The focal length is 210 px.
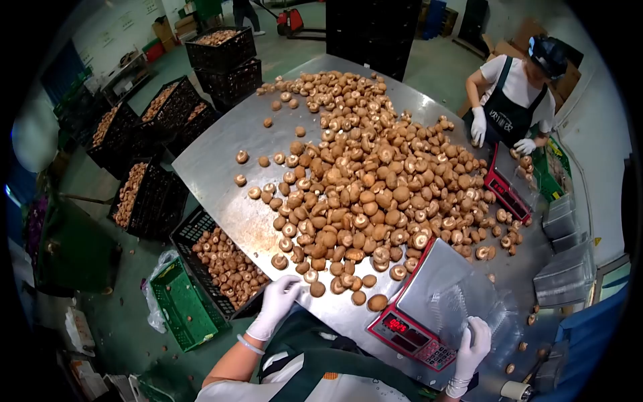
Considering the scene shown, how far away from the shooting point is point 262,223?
630mm

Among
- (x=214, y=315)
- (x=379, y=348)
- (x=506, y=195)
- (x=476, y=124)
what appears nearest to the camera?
(x=379, y=348)

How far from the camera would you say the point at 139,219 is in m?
1.003

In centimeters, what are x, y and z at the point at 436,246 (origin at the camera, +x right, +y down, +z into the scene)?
(30.1, 10.7, 48.1)

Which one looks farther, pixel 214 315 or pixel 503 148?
pixel 214 315

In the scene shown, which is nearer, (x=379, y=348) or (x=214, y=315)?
(x=379, y=348)

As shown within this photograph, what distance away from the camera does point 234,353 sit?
12.56 inches

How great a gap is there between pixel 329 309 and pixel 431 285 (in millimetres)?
284

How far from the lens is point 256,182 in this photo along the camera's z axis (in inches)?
27.10

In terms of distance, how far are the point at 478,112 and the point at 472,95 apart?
0.405ft

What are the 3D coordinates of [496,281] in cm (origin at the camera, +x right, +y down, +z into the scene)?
(66.9, 28.8, 53.9)

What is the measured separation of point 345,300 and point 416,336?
22.8 centimetres

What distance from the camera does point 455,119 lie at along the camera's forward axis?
0.850 m

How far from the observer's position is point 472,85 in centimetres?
73.0

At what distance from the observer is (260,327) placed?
366mm

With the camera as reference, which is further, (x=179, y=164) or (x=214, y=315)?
(x=214, y=315)

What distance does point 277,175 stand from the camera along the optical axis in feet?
2.298

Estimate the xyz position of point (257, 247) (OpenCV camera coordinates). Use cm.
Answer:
(-19.9, 12.6, 60.2)

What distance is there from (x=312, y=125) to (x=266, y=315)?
2.273ft

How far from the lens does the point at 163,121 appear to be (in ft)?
3.866

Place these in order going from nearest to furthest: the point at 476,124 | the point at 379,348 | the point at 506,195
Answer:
the point at 379,348 → the point at 506,195 → the point at 476,124

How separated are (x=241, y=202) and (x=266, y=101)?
0.544 meters

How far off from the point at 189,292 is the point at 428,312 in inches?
64.96
